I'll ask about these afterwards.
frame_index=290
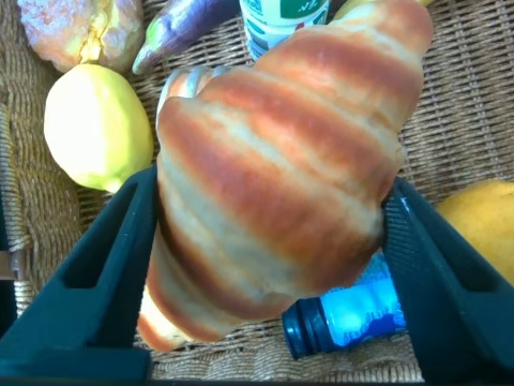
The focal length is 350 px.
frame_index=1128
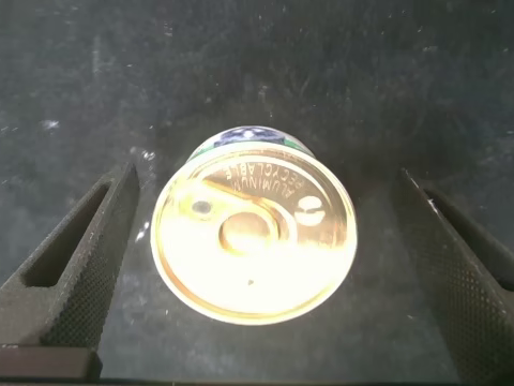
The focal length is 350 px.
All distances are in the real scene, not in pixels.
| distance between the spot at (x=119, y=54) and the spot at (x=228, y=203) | 7 cm |
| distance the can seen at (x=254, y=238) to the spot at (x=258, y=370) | 11 cm |
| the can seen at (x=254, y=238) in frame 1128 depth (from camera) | 10 cm |
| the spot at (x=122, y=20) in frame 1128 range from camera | 12 cm |
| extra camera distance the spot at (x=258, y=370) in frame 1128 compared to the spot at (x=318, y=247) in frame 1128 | 8 cm |
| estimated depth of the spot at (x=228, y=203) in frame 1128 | 10 cm |
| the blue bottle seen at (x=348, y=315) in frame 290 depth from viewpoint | 18 cm |
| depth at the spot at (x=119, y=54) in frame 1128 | 12 cm |
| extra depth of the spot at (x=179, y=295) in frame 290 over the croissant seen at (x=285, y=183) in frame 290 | 2 cm |
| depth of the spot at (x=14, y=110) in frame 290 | 20 cm |
